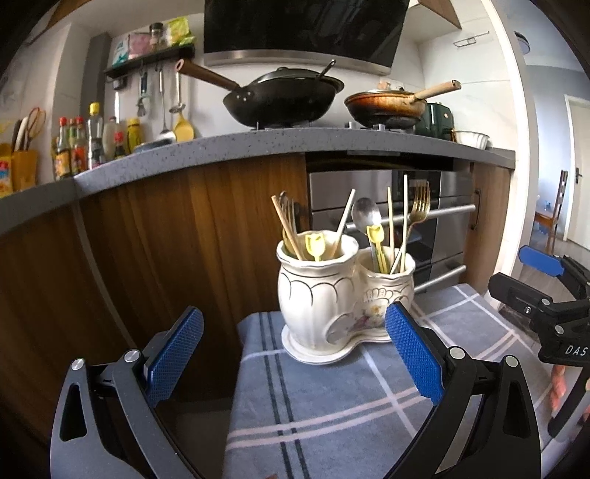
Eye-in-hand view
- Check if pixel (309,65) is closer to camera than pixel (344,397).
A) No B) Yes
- A
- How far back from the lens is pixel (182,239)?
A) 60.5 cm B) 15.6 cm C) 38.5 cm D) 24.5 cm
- C
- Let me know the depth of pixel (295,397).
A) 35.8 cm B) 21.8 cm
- B
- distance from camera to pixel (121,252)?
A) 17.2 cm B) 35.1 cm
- B
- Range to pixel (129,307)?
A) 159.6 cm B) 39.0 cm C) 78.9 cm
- B
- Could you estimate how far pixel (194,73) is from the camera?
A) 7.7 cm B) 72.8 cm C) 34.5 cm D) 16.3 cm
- C
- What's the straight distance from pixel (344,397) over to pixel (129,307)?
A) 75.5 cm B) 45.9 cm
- B
